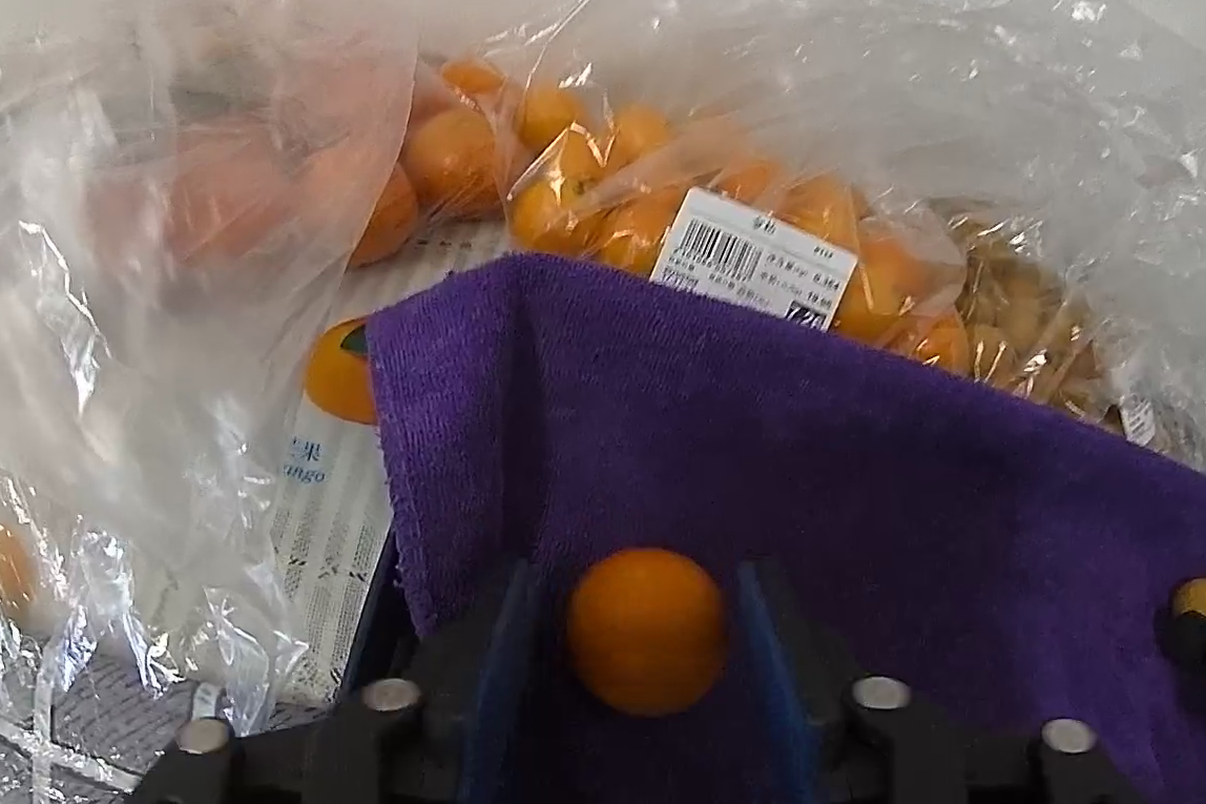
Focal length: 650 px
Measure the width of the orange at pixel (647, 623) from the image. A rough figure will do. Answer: Roughly 3 cm.
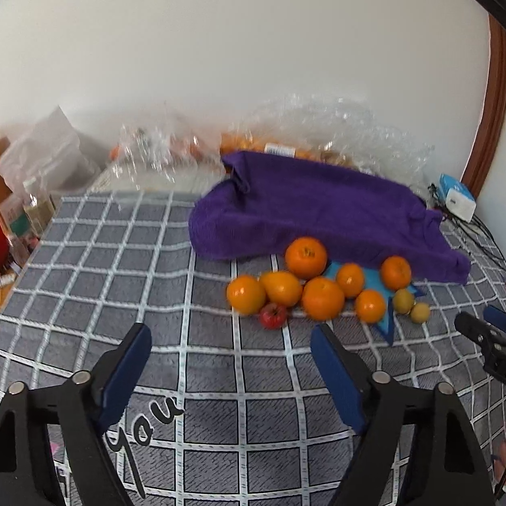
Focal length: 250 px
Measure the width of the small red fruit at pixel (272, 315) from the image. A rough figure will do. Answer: Roughly 2 cm.
